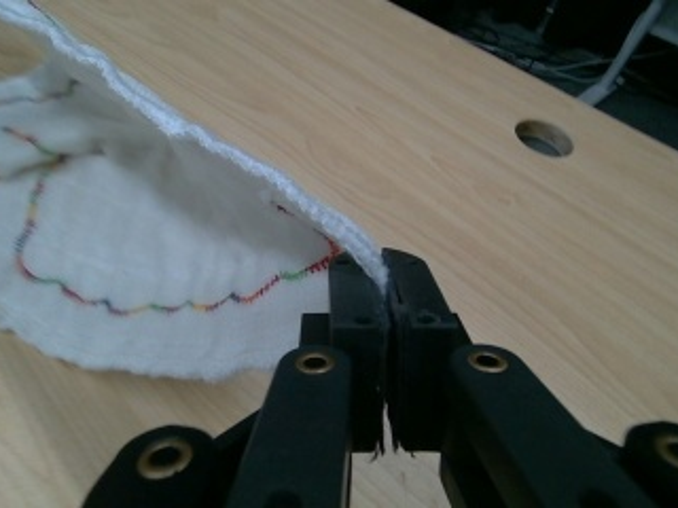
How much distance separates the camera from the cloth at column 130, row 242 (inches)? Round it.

10

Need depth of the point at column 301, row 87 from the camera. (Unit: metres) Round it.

0.38

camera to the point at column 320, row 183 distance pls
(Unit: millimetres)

310

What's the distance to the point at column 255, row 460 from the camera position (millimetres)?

52

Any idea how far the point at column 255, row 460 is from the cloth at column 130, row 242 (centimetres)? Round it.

22

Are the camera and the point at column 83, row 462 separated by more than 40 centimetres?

nope

